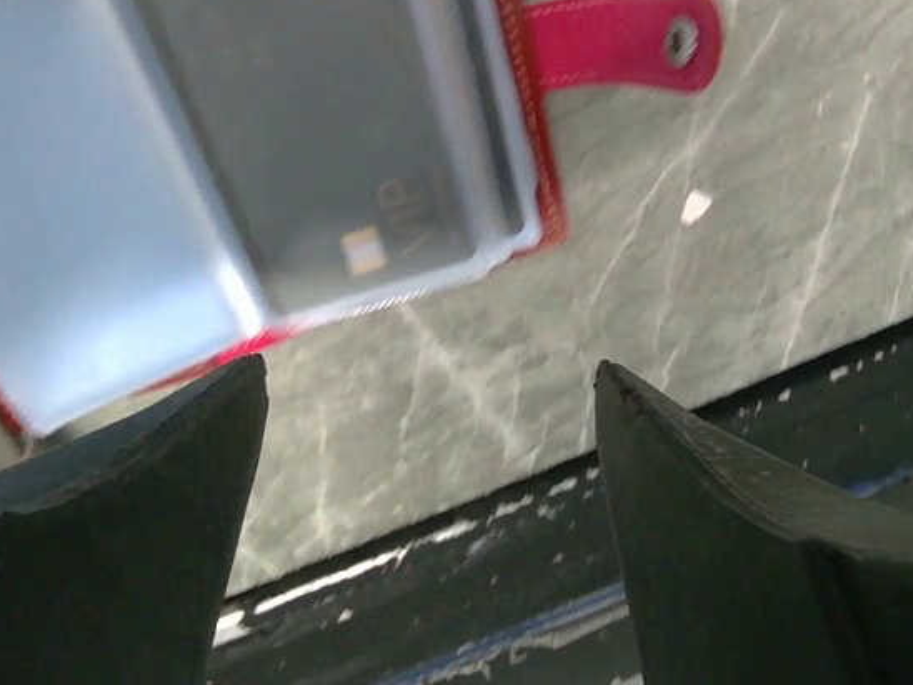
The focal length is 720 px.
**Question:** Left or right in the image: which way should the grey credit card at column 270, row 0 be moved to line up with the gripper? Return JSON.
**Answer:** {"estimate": "right"}

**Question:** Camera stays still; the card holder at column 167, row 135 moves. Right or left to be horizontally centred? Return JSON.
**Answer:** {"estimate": "right"}

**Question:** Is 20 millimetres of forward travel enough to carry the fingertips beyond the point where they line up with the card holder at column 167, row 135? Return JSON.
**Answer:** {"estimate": false}

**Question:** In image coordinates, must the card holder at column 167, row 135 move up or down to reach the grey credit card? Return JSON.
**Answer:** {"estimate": "up"}

